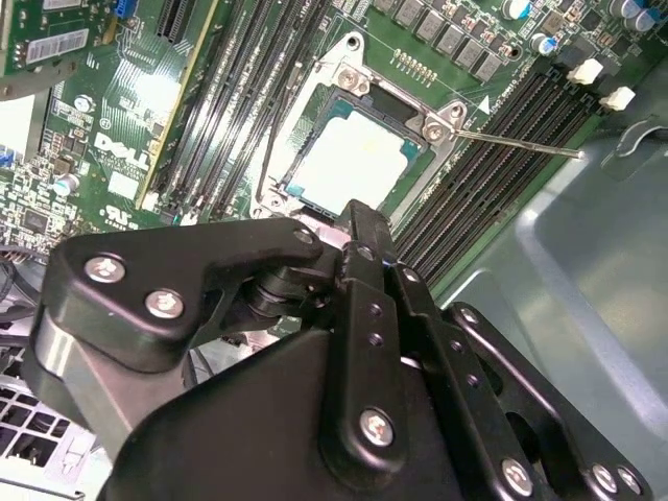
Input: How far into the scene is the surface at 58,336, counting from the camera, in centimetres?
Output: 6.6 cm
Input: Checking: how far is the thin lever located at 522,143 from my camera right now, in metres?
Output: 0.194 m
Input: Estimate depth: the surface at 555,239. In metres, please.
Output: 0.195 m
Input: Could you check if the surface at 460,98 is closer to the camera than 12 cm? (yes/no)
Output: no
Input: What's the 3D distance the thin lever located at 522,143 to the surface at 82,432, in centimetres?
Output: 29.1 cm
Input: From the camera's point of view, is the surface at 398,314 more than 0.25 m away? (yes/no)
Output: no
